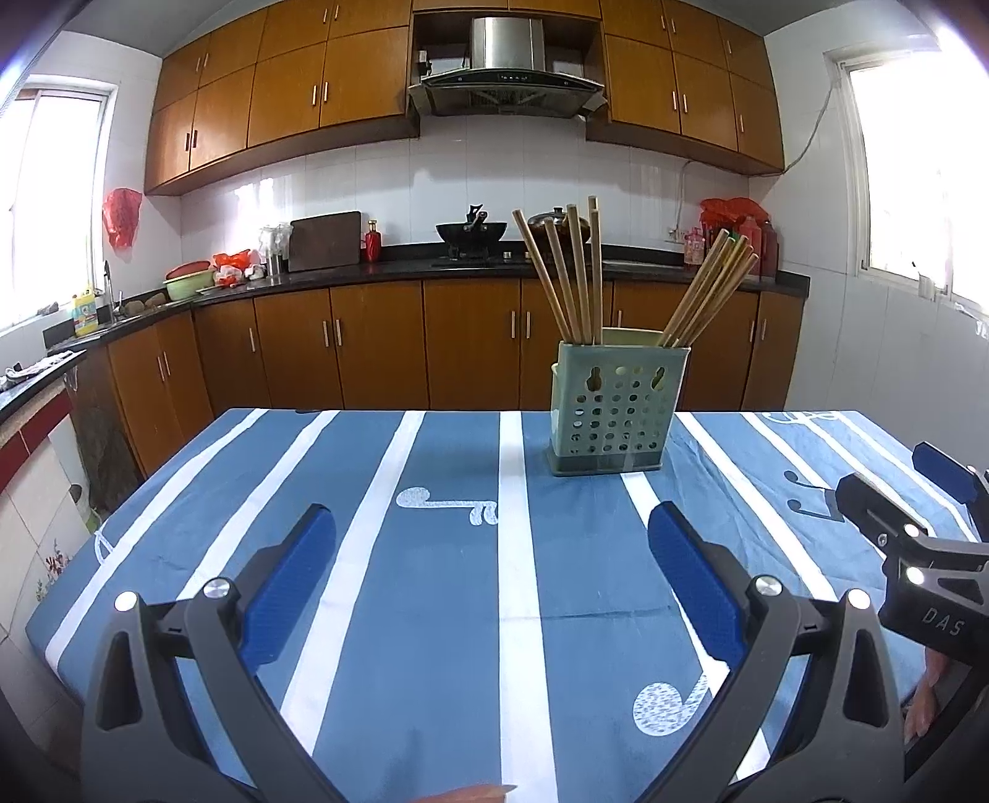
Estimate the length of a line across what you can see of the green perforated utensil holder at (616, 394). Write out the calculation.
True size ≈ 15.7 cm
Edge pixels: (614, 472), (622, 328)
Size in the image = √((622 - 614)² + (472 - 328)²) = 144 px
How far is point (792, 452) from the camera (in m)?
0.417
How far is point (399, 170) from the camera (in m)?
1.695
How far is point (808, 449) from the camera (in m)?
0.418
